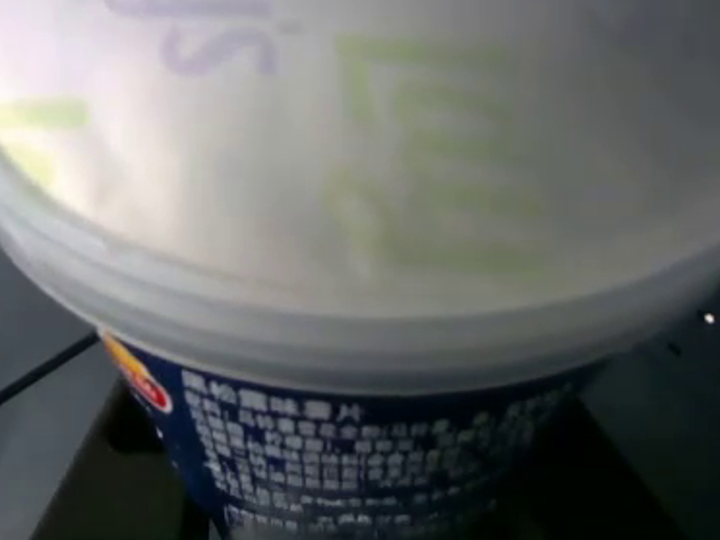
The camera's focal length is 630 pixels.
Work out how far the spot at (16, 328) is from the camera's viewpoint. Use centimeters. 25.7cm.
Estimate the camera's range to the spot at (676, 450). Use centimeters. 24.6cm.
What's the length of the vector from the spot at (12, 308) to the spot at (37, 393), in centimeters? 4.7cm.
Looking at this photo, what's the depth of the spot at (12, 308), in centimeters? 26.3cm.
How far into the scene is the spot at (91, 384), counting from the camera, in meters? 0.244m.
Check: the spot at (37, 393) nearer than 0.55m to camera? Yes.
